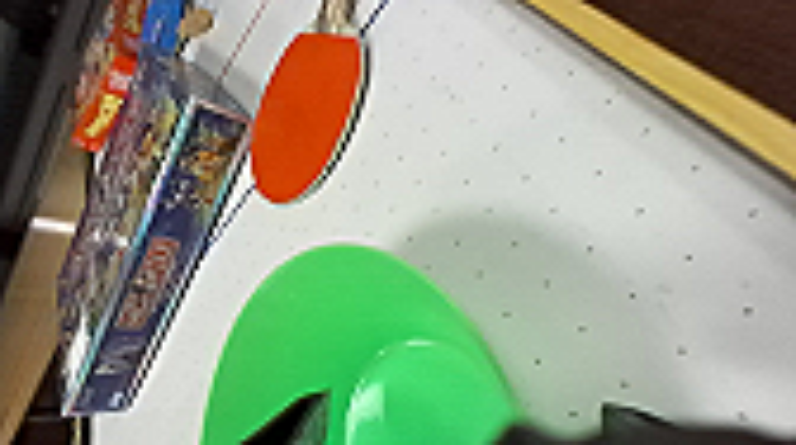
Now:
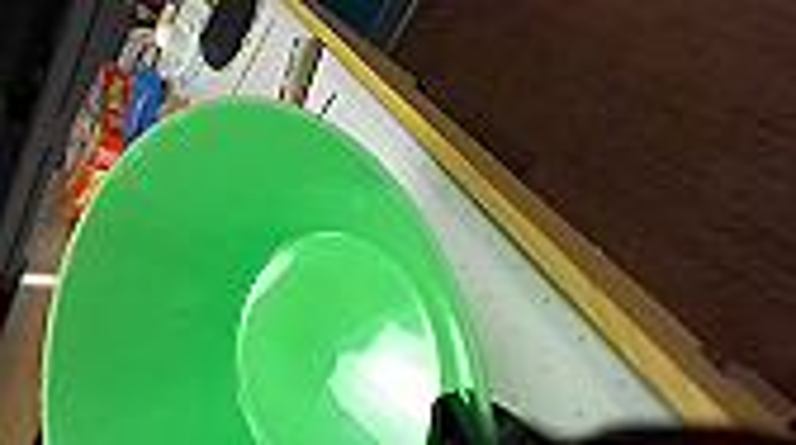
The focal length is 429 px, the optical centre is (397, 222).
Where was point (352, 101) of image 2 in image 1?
out of view
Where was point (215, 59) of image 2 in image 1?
out of view
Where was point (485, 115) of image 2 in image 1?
hidden
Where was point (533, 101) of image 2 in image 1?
hidden
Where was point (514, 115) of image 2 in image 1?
hidden
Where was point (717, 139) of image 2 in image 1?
out of view
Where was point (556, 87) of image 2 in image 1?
hidden
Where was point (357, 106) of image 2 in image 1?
out of view
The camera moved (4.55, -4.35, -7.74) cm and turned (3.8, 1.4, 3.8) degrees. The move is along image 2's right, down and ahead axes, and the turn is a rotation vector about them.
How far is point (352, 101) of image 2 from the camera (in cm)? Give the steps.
Match in image 1: out of view, so can't triangulate
Depth by eye ≈ 39.3 cm
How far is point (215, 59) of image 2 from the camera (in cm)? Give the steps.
Match in image 1: out of view, so can't triangulate
Depth by eye ≈ 63.5 cm
